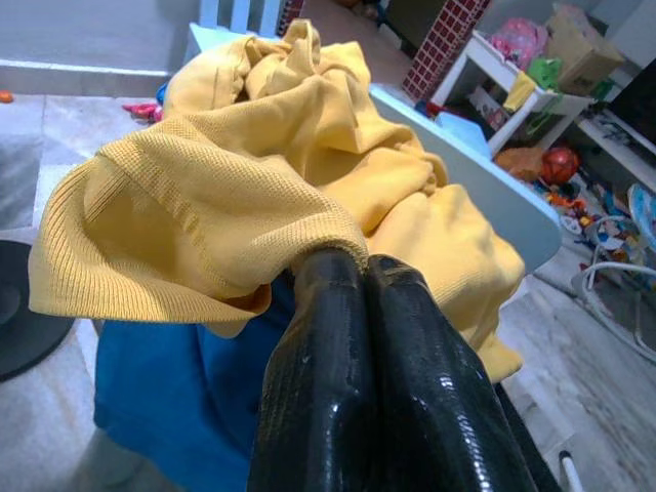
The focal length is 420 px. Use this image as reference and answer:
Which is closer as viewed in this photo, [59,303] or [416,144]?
[59,303]

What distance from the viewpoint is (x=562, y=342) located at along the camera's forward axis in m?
1.30

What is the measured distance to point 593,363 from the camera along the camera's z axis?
1297 millimetres

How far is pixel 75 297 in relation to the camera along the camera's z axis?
99 millimetres

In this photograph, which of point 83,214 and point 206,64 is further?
point 206,64

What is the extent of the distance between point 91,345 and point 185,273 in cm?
80.7

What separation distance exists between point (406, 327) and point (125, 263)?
8.4cm

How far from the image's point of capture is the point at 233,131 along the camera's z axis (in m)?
0.15

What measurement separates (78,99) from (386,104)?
105.4 centimetres

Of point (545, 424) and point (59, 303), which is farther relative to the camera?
point (545, 424)

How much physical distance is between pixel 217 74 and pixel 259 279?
202 mm

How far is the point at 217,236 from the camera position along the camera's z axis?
0.12 meters

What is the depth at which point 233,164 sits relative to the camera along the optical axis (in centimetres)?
10.8

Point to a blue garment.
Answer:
[168, 395]

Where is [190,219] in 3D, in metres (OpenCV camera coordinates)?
(-0.039, -0.007, 0.116)

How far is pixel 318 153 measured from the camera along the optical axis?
0.23m

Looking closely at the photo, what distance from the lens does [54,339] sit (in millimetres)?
761

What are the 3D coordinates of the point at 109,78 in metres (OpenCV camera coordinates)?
(-0.613, -0.462, 1.150)
